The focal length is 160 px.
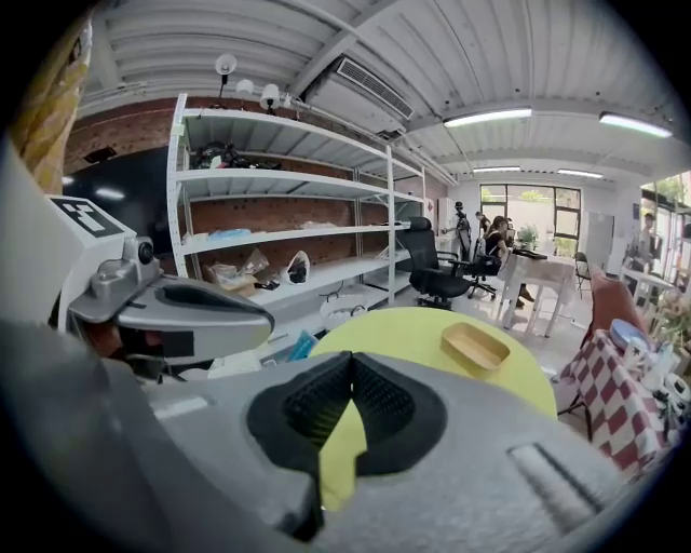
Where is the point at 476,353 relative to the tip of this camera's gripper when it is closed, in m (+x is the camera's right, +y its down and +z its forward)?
(0.351, 0.165, 0.242)

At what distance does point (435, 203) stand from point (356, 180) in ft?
11.690

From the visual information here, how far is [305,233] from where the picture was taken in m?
1.197

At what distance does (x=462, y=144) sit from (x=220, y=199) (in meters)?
4.667

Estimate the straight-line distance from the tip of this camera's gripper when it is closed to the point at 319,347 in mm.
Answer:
372

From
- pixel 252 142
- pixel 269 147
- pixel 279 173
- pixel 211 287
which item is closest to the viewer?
pixel 211 287

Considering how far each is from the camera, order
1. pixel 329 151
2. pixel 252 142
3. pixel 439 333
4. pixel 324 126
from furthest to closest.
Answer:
pixel 324 126 → pixel 329 151 → pixel 252 142 → pixel 439 333

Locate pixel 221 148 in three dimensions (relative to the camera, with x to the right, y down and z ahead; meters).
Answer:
(-0.857, -0.841, 0.778)

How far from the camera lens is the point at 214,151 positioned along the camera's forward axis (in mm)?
741

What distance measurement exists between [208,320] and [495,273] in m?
2.845

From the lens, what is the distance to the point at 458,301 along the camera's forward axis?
82.65 inches

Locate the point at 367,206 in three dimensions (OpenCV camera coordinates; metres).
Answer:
(0.301, -1.060, 2.505)

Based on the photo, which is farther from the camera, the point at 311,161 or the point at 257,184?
the point at 311,161

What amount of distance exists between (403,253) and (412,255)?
2.448ft

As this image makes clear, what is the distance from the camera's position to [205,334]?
81mm

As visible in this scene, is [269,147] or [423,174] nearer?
[269,147]

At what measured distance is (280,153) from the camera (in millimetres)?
1434

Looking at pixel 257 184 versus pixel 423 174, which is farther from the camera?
pixel 423 174

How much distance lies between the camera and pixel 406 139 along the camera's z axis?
7.656 feet

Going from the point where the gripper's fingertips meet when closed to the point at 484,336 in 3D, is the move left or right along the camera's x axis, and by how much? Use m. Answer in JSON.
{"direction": "right", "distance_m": 0.376}

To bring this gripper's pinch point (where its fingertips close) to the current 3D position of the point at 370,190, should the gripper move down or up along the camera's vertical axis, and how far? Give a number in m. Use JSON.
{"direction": "up", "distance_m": 0.928}

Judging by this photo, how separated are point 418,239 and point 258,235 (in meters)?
1.618

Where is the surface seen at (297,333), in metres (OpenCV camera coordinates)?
(-0.467, 0.549, 1.405)

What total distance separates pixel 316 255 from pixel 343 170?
49.81 inches

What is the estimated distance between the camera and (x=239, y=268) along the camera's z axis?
58.08 inches

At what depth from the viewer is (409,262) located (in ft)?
9.993

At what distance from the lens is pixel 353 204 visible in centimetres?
232.0
